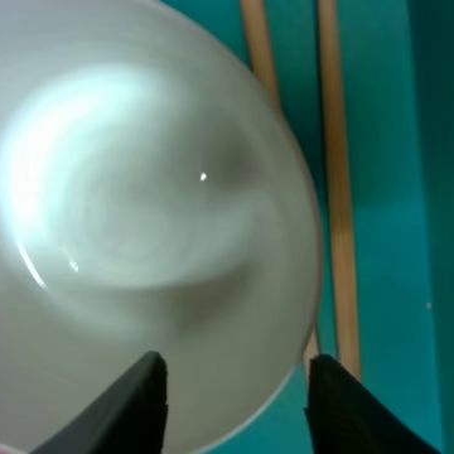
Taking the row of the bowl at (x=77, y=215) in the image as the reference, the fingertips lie below it.
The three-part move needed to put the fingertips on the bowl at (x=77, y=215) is 2.1 inches to the left, 0.7 inches up and 2.1 inches forward.
